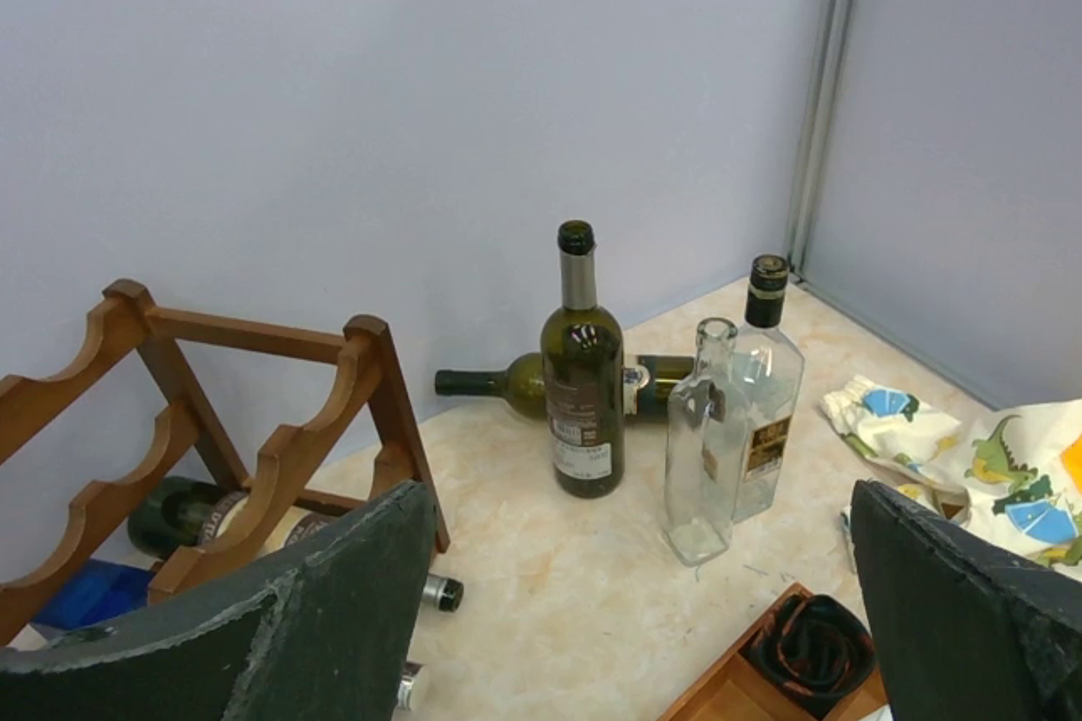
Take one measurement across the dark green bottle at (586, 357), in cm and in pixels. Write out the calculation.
Physical size ≈ 6.9 cm
Endpoints: (543, 359), (622, 357)
Apparent size = √((622 - 543)² + (359 - 357)²) = 79 px
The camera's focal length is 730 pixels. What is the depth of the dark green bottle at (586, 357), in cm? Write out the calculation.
Distance = focal length × physical size / apparent size = 730 × 6.9 / 79 = 63.8 cm
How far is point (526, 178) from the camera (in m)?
0.758
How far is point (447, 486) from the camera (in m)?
0.758
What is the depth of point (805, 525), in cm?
72.5
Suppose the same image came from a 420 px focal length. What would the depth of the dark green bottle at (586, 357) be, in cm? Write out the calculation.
Distance = focal length × physical size / apparent size = 420 × 6.9 / 79 = 36.7 cm
